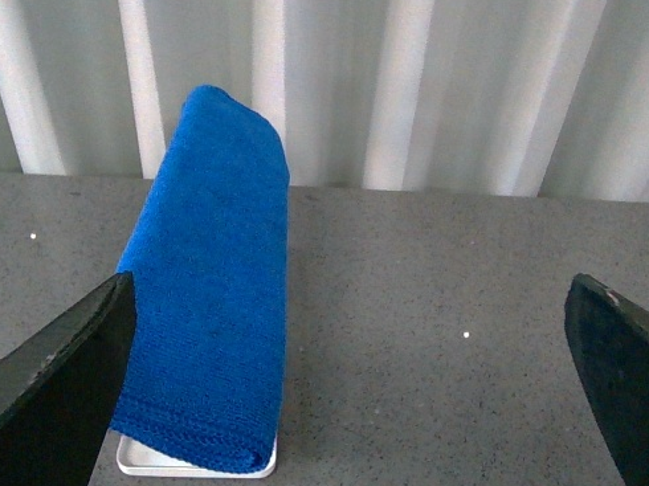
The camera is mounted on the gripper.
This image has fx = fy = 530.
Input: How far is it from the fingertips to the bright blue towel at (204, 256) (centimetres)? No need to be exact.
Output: 23 centimetres
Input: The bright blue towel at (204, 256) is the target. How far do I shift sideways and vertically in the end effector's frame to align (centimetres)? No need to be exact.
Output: left: 6 centimetres; down: 13 centimetres
